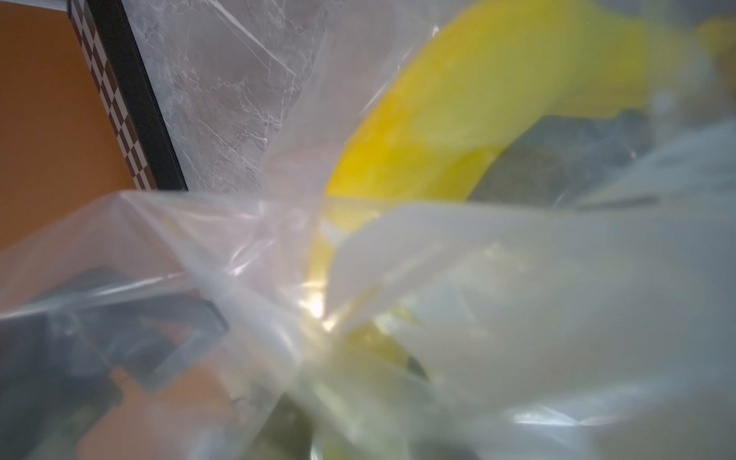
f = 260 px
Q: Length of the straight line joining the surface at (x=368, y=42) and the surface at (x=420, y=358) (centimetres)? A rough figure will do.
A: 19
Q: depth from camera for the surface at (x=258, y=130)
Give it in centimetres. A rough figure will do.
A: 25
Q: am i right that the surface at (x=368, y=42) is further from camera than the surface at (x=420, y=358)
True or false?
A: False
Q: Give the depth of the surface at (x=114, y=169) relative to the camera. Give it in centimetres. A rough figure will do.
A: 53
Q: Between the surface at (x=324, y=100) and the surface at (x=136, y=172), which is nearer the lens?
A: surface at (x=324, y=100)
Q: Checking: how far is the surface at (x=78, y=140) from my camera right now (centimetres)? A rough figure will do.
A: 49
